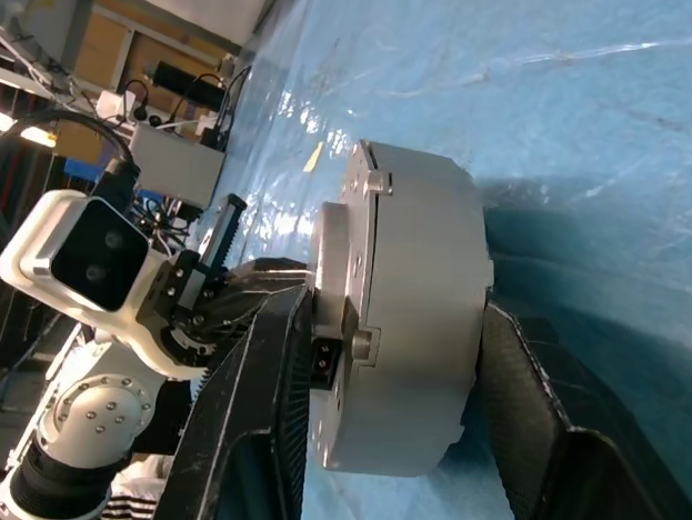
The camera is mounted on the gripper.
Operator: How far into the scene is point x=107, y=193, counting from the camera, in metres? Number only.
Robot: 0.209
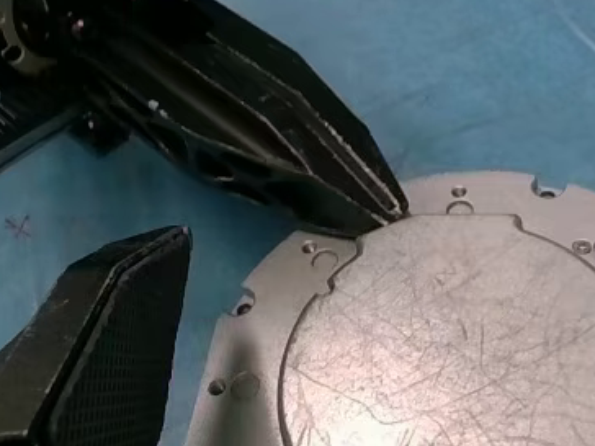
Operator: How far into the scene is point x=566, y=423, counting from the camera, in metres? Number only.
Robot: 0.085
